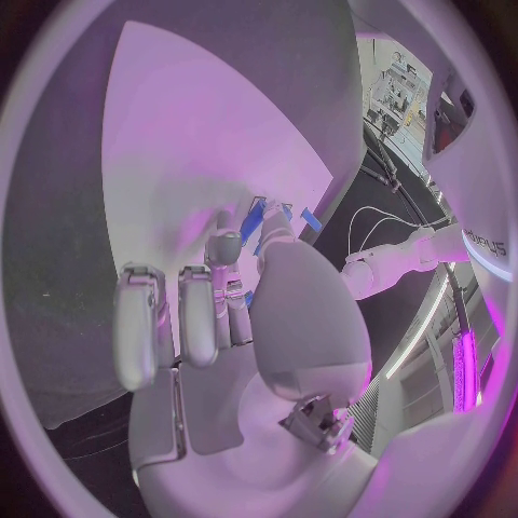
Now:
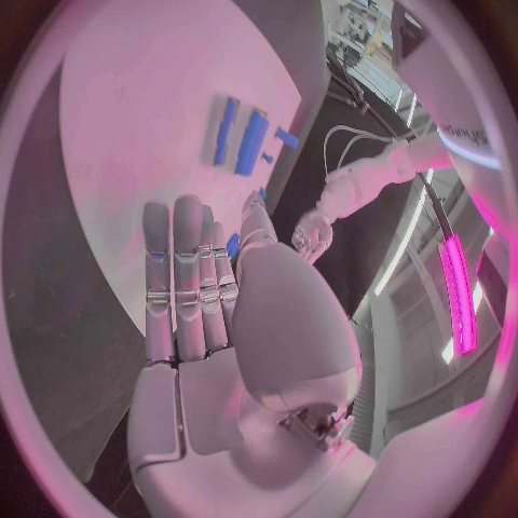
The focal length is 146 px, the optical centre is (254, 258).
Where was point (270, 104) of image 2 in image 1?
[296, 194]
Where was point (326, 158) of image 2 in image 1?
[350, 238]
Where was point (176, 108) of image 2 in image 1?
[202, 210]
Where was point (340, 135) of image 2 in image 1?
[367, 215]
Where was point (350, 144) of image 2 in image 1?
[376, 225]
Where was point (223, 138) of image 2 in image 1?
[243, 233]
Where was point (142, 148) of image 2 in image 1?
[171, 239]
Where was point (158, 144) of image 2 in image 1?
[184, 236]
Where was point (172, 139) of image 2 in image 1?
[197, 233]
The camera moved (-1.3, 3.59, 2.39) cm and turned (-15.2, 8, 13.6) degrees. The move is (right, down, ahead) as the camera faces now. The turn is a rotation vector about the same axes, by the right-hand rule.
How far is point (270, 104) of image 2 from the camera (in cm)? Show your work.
Same point in image 1: (296, 194)
Lens distortion: too large to triangulate
Depth by eye ≈ 16.7 cm
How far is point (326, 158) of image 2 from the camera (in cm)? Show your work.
Same point in image 1: (350, 238)
Lens distortion: too large to triangulate
Depth by eye ≈ 58.5 cm
